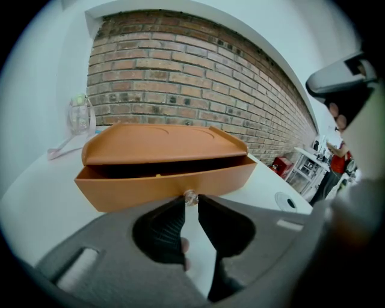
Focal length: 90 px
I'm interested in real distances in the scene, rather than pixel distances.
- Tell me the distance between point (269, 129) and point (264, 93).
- 35.1 cm.
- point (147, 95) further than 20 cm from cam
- Yes.
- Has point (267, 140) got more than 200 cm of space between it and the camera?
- No.
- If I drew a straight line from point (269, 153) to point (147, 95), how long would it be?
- 130.1 cm.
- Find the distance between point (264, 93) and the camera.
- 53.5 cm.
